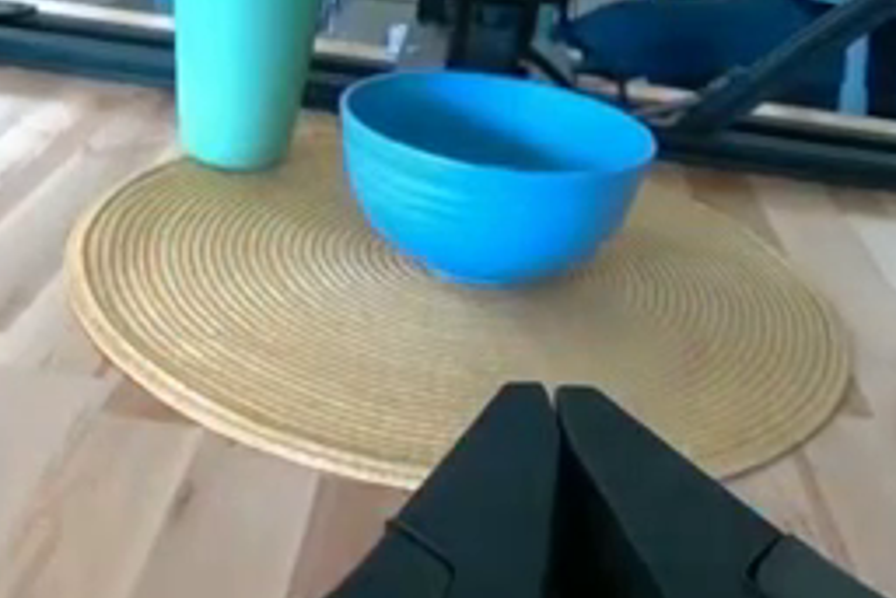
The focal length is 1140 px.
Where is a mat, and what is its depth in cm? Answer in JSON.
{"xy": [456, 326], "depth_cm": 50.7}
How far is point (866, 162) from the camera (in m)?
0.767
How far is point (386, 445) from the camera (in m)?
0.415
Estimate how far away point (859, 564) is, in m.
0.388
